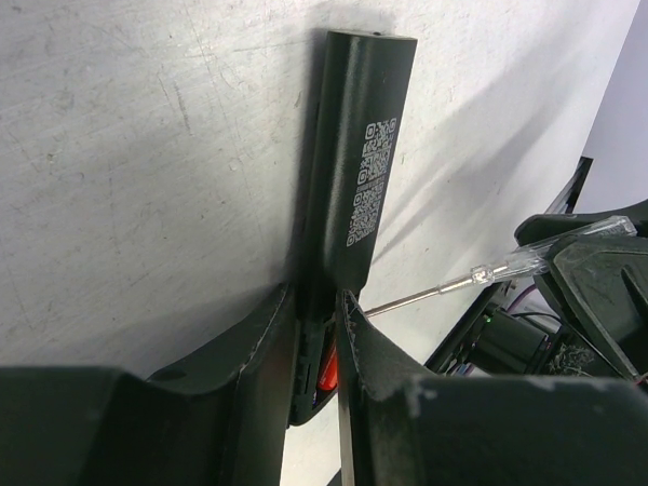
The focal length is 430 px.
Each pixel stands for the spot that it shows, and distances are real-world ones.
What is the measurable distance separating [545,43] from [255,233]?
230 mm

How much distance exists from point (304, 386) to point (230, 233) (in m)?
0.077

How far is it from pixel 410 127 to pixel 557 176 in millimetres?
361

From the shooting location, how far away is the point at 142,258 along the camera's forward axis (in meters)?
0.101

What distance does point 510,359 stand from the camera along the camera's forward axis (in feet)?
1.260

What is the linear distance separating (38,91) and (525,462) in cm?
8.5

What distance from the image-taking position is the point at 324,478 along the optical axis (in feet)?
0.921

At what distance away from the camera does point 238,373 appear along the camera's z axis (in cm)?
7.5

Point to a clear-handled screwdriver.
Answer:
(525, 259)

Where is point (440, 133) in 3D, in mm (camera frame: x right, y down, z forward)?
(53, -50, 194)

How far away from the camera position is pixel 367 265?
158mm

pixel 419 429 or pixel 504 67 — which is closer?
pixel 419 429

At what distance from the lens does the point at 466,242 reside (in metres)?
0.295

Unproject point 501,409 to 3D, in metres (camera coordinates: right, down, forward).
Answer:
(0.014, 0.013, 0.032)

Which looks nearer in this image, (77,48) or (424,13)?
(77,48)

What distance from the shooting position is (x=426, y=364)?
1.193 ft

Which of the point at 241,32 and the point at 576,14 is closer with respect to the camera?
the point at 241,32

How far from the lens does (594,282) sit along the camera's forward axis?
171 millimetres
